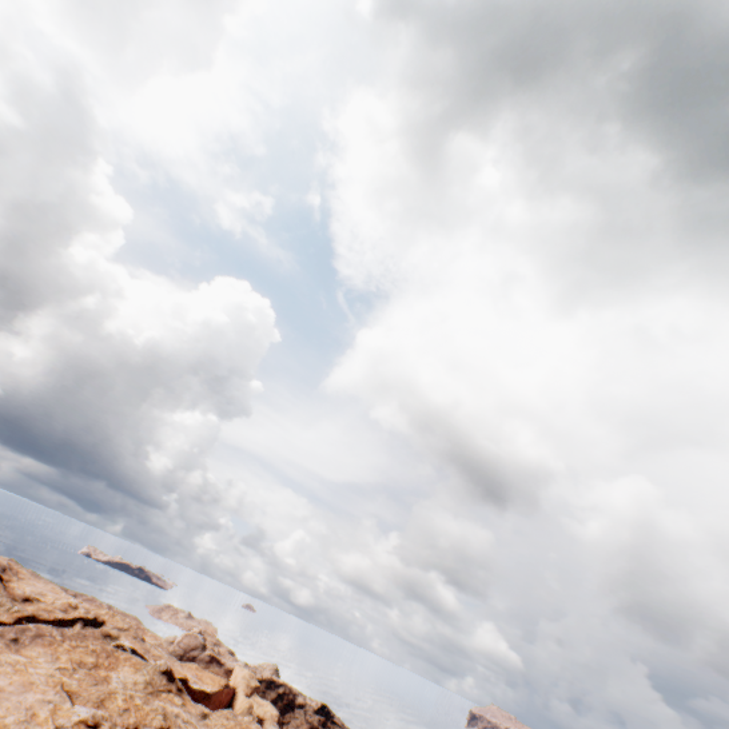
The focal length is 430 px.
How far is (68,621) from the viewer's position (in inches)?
2538

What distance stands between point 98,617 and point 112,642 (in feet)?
51.9

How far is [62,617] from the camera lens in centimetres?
6377

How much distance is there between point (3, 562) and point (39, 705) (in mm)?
48015

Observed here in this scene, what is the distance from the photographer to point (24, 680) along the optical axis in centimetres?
3716

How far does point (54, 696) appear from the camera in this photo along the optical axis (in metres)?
37.2

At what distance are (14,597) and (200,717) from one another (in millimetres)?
37746

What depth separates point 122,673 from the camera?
172 feet

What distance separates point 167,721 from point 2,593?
1591 inches

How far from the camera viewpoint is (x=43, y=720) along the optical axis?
33477 millimetres

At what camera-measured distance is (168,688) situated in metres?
54.1

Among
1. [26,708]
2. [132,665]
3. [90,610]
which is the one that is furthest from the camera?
[90,610]

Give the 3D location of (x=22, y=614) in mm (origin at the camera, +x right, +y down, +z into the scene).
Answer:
(-48995, 35676, 58704)

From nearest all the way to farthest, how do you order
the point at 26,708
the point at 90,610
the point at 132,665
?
the point at 26,708
the point at 132,665
the point at 90,610

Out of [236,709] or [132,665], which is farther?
[236,709]

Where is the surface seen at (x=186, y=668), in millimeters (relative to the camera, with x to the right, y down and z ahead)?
(-31549, 53219, 73414)

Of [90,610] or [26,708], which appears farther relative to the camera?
[90,610]

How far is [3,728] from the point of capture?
99.6 ft

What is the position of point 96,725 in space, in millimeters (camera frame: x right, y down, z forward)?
(-22823, 30600, 35182)

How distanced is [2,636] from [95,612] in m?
30.4

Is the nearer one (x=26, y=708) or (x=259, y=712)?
(x=26, y=708)

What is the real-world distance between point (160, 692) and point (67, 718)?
72.2 feet

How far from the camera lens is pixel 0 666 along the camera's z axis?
37.3 metres
